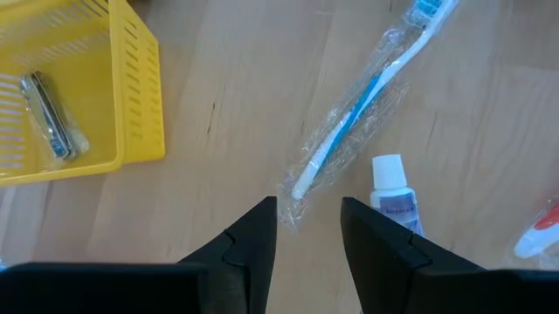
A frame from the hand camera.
Estimate the left/right move needed to align the gripper with the white mini tube at pixel x=395, y=188.
A. left 54 millimeters B. right 54 millimeters
B
What advance is still needed to bring the fingertips level with the white mini tube at pixel x=395, y=188?
A. 90 millimeters B. 167 millimeters C. 48 millimeters
C
